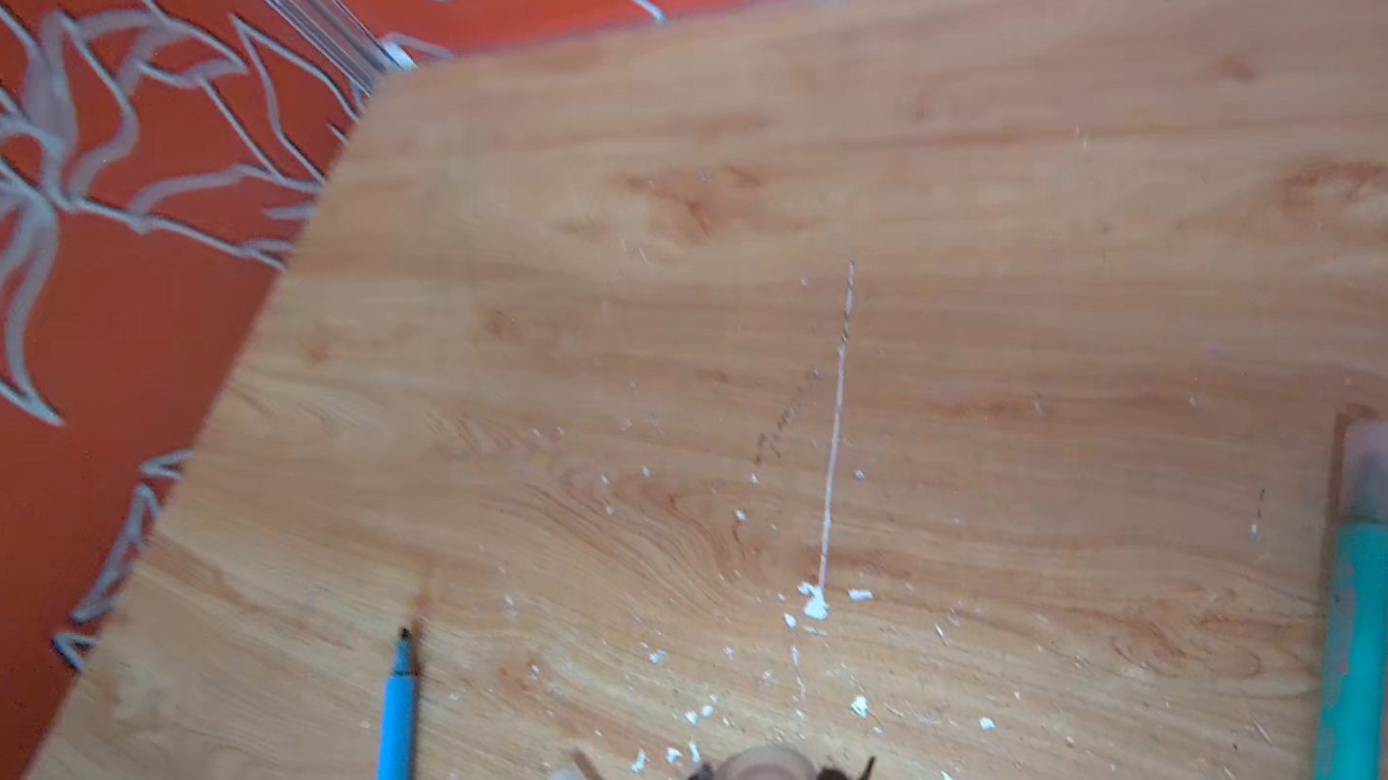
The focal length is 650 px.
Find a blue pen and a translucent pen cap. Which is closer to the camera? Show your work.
Blue pen: pixel (399, 693), depth ≈ 35.4 cm
Translucent pen cap: pixel (1373, 441), depth ≈ 22.8 cm
Compare the depths: 22.8 < 35.4
Closer to the camera: translucent pen cap
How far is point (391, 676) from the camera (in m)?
0.359
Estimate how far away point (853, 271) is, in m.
0.348
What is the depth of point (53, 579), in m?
0.510
